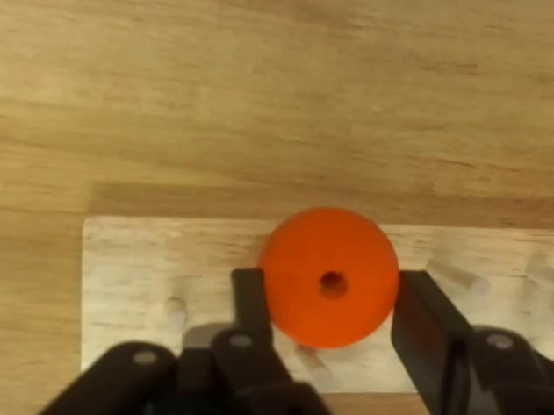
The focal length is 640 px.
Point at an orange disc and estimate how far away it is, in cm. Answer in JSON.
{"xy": [328, 258], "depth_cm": 16.3}
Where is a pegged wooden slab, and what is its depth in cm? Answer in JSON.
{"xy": [157, 260], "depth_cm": 18.6}
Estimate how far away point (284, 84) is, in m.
0.20
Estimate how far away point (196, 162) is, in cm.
19.6
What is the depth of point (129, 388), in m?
0.11
